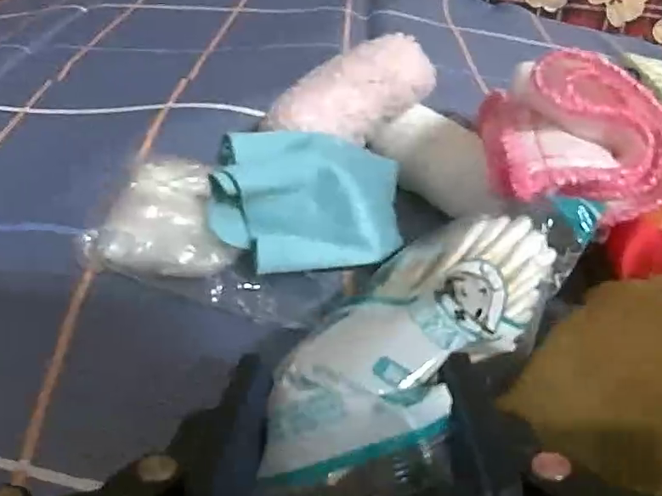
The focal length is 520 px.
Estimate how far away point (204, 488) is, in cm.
7.2
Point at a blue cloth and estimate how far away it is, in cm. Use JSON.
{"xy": [300, 199], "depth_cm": 16.0}
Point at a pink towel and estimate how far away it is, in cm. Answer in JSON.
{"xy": [579, 126], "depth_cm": 14.1}
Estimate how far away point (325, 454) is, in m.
0.09
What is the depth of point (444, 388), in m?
0.10
